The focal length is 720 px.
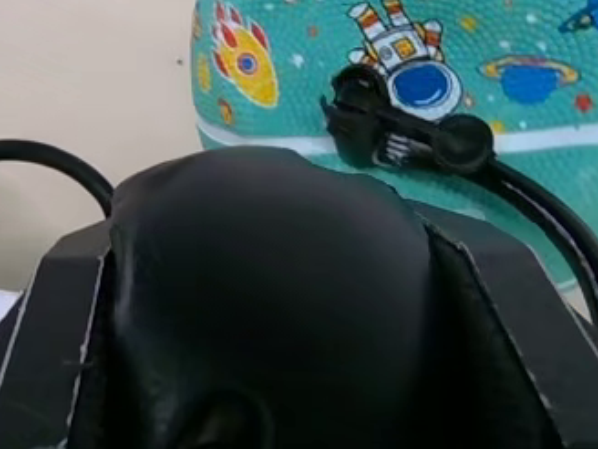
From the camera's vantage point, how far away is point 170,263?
6.8 cm

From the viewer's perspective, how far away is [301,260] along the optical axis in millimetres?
70

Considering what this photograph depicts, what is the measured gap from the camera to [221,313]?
2.60 inches

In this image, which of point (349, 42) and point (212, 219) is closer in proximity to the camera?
point (212, 219)

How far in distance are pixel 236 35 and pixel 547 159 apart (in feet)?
0.315

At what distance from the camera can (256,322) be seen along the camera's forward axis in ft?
0.216

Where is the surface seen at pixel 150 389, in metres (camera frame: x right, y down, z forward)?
(-0.014, 0.015, 0.064)

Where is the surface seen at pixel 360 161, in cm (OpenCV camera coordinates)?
(1.6, -1.8, 19.9)

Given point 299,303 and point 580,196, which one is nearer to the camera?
point 299,303

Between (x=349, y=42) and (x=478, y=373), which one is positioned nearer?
(x=478, y=373)

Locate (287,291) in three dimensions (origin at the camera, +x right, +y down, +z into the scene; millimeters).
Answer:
(-1, 6, 68)

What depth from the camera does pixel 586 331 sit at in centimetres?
6.9

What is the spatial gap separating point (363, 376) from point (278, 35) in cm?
15.9

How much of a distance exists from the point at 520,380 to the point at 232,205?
0.031 metres

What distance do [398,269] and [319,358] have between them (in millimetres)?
13

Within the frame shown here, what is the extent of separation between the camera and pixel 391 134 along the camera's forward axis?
19.0cm

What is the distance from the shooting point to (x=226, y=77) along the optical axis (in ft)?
0.725

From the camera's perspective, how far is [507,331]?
0.067m

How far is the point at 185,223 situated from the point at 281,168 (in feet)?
0.046

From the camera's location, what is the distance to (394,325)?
70mm
